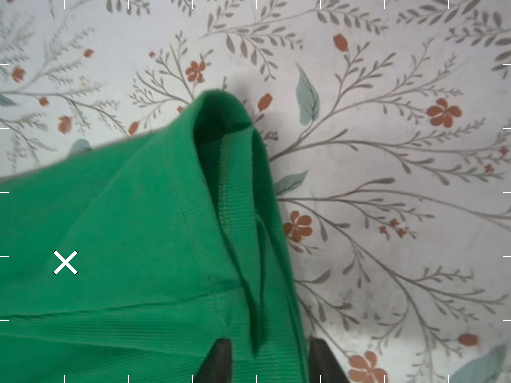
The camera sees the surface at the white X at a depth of 6 inches.
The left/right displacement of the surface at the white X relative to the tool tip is 5 inches to the left.
